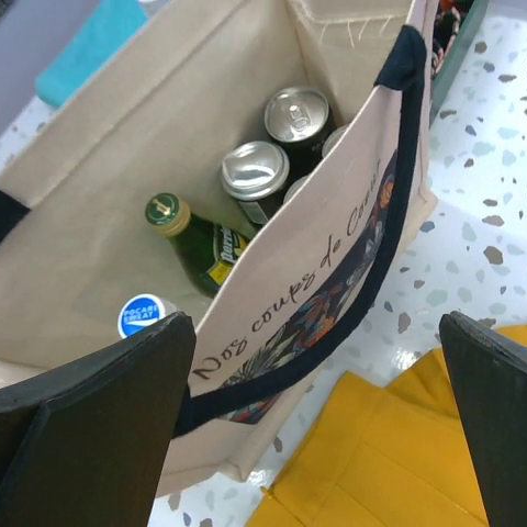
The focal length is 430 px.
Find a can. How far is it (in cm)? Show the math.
Pixel: (254, 167)
Edges: (234, 198), (287, 155)
Size in the image = √((287 - 234)² + (198 - 155)²) = 68 px
True size ≈ 5.3 cm
Distance from the camera = focal length × true size / size in the image = 430 × 5.3 / 68 = 33.5 cm
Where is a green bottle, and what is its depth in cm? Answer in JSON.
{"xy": [195, 236], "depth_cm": 31.8}
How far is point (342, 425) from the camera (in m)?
0.351
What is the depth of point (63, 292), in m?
0.300
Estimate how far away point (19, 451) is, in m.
0.064
